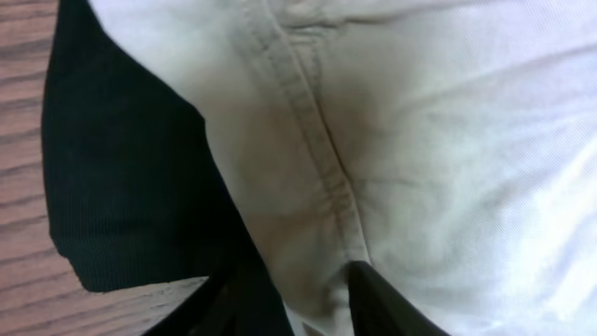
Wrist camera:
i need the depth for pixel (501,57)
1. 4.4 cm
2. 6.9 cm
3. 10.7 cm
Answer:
3. 10.7 cm
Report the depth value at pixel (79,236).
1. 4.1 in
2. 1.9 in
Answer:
1. 4.1 in
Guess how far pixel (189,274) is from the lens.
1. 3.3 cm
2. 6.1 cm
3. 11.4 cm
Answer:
3. 11.4 cm
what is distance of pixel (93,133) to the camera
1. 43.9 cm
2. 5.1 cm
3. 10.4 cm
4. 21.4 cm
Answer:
3. 10.4 cm
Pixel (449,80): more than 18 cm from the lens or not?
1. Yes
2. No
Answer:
2. No
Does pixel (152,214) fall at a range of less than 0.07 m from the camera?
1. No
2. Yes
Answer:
1. No
